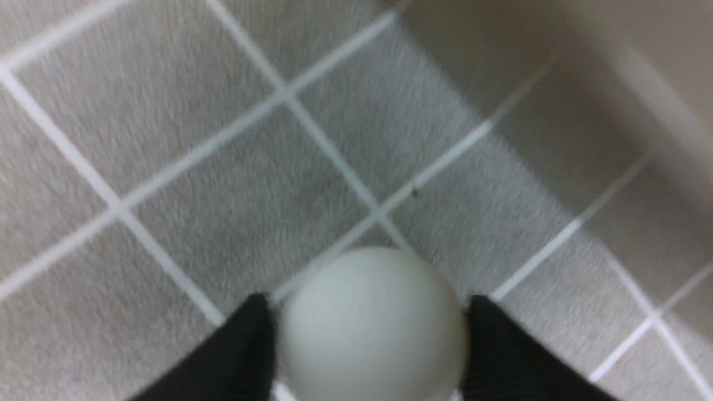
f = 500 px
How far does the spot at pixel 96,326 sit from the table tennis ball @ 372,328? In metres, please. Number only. 0.065
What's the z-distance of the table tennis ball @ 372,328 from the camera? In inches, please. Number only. 3.7
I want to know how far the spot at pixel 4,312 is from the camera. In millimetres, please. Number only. 110
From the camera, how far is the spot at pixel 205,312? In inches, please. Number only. 4.7
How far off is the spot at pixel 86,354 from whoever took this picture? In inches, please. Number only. 4.5
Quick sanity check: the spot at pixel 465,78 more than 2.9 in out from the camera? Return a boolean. true
